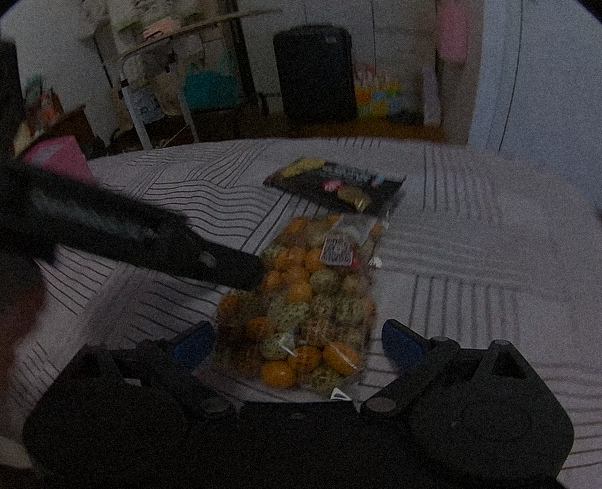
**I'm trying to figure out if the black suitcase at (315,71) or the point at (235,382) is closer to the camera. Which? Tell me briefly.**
The point at (235,382), it seems.

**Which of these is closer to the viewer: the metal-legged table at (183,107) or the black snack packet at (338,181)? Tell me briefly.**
The black snack packet sits closer.

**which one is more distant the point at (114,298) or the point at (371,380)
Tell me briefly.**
the point at (114,298)

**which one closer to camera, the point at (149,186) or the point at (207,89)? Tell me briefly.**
The point at (149,186).

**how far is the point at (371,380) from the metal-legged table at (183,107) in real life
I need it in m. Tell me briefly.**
Looks like 1.372 meters.

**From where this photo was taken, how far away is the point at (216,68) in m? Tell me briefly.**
About 1.455 meters from the camera.

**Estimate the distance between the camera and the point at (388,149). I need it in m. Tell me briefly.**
The depth is 0.334 meters.

